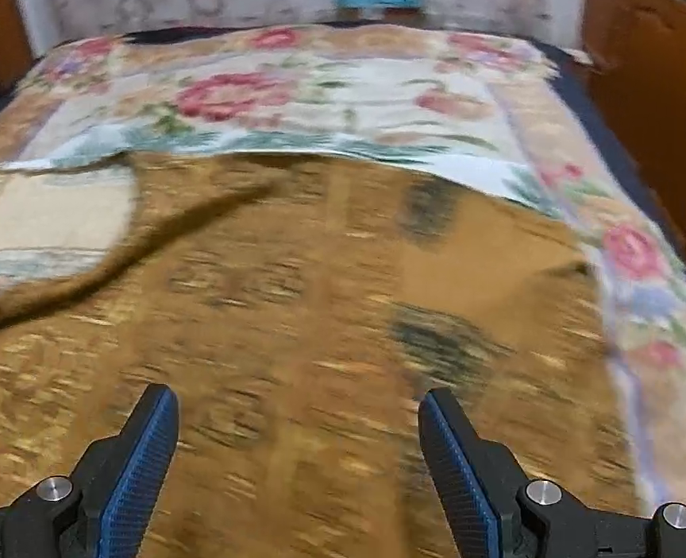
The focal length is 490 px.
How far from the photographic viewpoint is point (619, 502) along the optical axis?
145 millimetres

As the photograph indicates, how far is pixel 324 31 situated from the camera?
47.07 inches

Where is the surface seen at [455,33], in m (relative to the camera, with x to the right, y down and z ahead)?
(0.318, -0.660, 1.192)

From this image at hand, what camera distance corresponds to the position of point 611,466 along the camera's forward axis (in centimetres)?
15.6

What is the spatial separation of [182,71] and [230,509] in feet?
3.840

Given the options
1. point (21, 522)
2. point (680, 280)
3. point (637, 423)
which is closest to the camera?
point (21, 522)

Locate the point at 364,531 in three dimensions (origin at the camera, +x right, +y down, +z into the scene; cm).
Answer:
(0.8, 7.6, 13.4)

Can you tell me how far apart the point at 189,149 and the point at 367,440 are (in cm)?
75.4

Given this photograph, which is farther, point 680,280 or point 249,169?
point 680,280

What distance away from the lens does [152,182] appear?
10.84 inches

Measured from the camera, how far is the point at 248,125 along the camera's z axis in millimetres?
857

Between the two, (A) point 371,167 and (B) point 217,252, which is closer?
(B) point 217,252

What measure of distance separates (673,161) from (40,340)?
157.3cm

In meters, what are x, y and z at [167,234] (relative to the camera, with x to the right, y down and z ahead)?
(-0.092, -0.023, 0.244)

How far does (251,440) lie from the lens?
0.524ft

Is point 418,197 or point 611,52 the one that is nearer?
point 418,197

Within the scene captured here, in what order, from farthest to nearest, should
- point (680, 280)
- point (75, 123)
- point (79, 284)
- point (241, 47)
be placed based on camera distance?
1. point (241, 47)
2. point (75, 123)
3. point (680, 280)
4. point (79, 284)

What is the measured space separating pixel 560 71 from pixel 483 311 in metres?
1.143

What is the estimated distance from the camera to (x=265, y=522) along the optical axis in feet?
0.456

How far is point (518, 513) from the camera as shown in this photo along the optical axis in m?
0.073

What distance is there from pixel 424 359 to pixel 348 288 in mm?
53

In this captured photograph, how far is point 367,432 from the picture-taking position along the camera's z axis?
0.157 metres

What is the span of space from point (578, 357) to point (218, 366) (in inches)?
5.69
